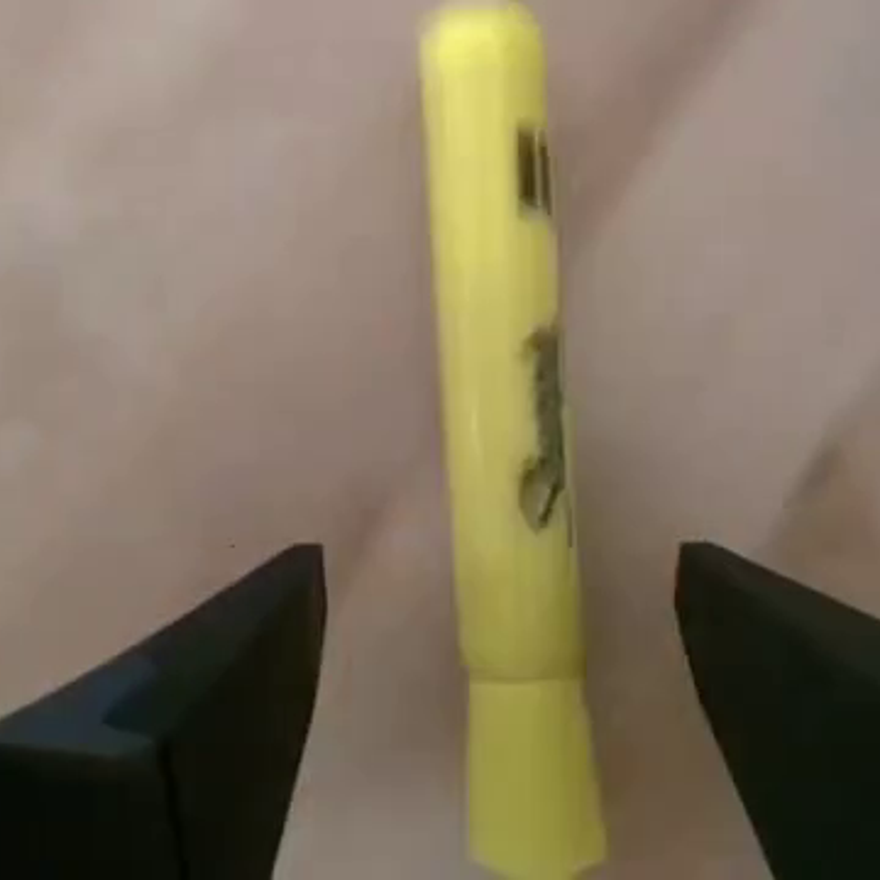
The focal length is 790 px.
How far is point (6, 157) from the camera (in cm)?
14.6
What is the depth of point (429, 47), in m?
0.120
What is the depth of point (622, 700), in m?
0.120
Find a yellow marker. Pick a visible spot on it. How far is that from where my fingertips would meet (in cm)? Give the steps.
Where the fingertips would meet: pixel (510, 586), depth ≈ 11.0 cm
Yellow marker: pixel (536, 827), depth ≈ 11.1 cm
Ahead = object depth − fingertip depth = 11.1 − 11.0 = 0.1 cm
Right of the fingertips ≈ 0.4 cm
Down from the fingertips ≈ 3.4 cm
Total distance = √(ahead² + right² + down²) = √(0.1² + 0.4² + 3.4²) = 3.4 cm
